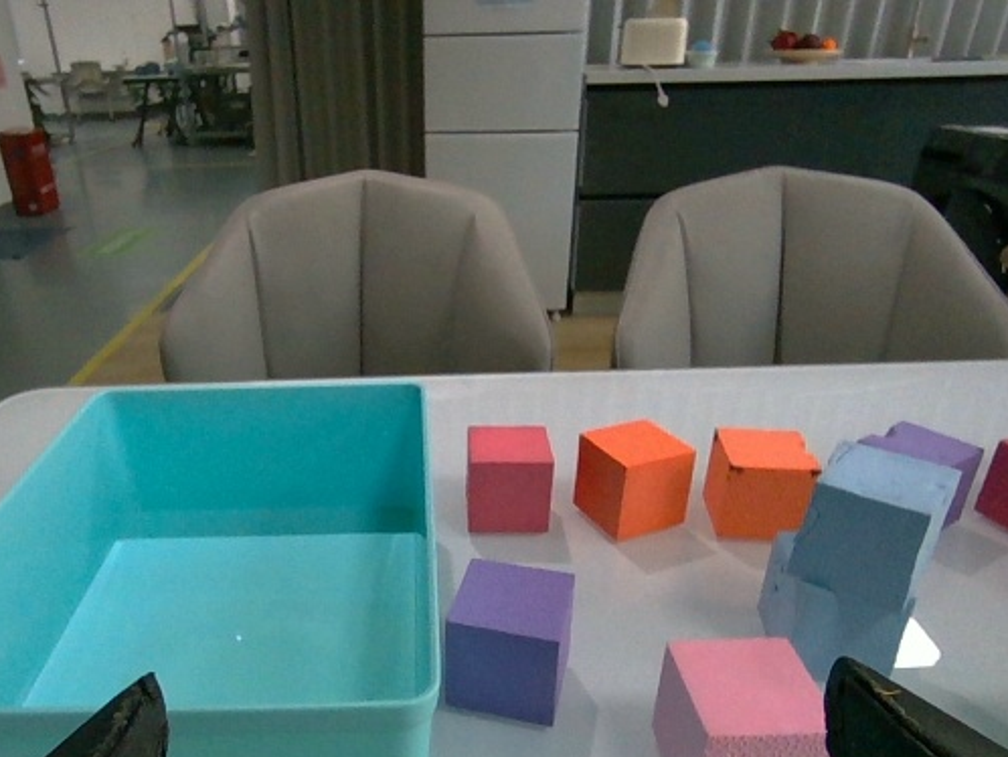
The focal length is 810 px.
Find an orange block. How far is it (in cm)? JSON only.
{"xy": [632, 466], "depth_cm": 54.4}
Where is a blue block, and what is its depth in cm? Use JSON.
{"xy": [875, 517], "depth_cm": 39.4}
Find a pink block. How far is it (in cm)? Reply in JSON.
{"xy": [511, 456], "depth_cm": 56.2}
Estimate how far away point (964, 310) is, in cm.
94.0
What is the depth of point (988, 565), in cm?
54.3
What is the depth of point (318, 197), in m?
1.024
